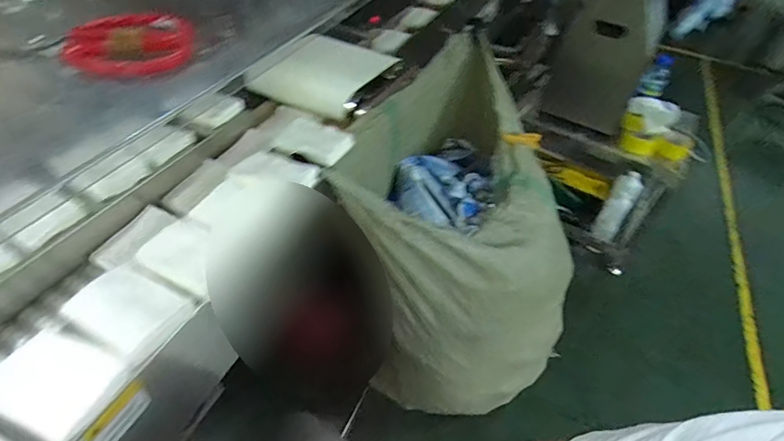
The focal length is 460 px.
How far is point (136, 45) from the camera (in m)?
0.386
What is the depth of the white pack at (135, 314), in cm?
46.1
